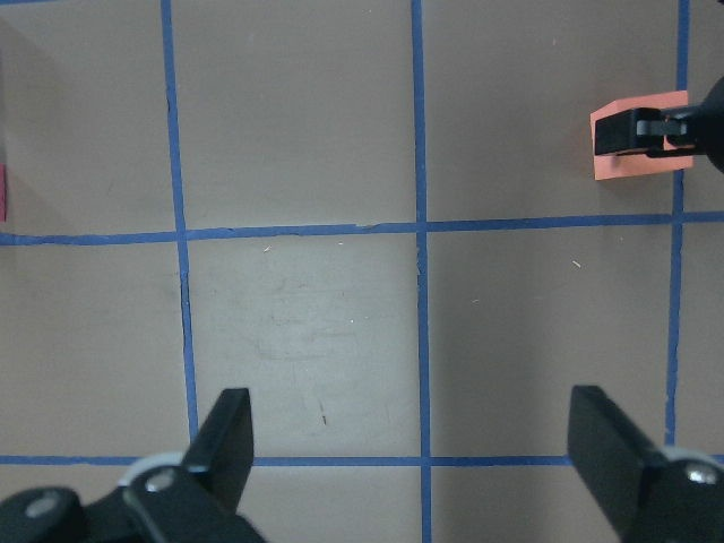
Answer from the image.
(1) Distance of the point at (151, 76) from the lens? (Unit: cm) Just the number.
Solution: 51.3
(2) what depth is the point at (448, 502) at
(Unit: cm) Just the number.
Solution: 53.7
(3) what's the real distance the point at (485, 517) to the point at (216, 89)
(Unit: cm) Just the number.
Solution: 50.2
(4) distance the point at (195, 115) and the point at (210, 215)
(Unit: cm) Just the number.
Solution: 9.7
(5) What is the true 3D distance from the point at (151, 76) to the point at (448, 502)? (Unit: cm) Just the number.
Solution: 51.6
